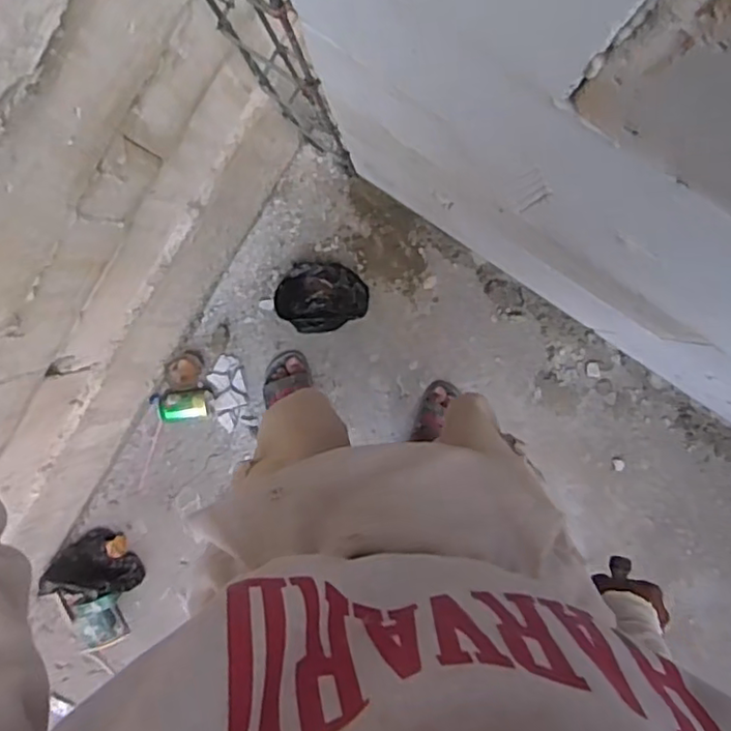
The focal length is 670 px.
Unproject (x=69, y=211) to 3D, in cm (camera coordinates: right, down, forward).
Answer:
(-36.5, -19.0, 82.8)

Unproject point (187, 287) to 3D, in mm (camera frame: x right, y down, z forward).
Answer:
(-362, -159, 1365)

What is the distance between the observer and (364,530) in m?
0.520

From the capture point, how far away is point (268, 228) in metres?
1.517

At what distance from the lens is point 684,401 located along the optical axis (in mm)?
1500

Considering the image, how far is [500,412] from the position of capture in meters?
1.547

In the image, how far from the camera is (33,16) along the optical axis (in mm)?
569

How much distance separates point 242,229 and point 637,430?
100.1cm

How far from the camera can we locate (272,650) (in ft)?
0.991

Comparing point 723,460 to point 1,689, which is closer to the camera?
point 1,689

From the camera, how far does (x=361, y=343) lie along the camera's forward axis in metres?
1.537

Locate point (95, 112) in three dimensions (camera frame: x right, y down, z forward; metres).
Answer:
(-0.302, -0.283, 0.751)

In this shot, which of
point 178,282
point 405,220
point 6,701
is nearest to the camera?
point 6,701

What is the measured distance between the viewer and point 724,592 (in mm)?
1589

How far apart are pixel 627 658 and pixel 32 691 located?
0.278 metres

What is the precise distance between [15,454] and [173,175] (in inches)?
22.07

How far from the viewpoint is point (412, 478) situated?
21.83 inches

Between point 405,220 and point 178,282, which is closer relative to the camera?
point 178,282

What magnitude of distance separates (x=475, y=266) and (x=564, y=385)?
34.1 cm

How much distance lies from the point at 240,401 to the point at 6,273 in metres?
0.793

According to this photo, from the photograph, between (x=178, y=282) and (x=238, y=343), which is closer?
(x=178, y=282)

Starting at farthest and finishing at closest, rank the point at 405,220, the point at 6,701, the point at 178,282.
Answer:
the point at 405,220
the point at 178,282
the point at 6,701

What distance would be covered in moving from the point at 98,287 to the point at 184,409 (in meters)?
0.495
